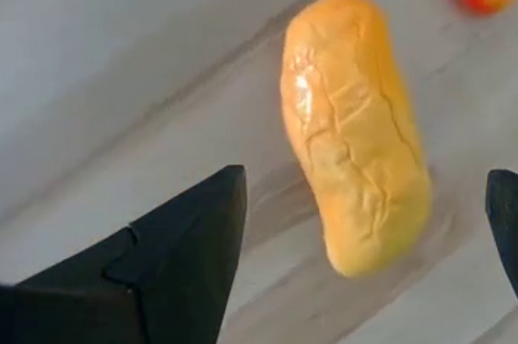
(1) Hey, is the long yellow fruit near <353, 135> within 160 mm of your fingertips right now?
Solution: yes
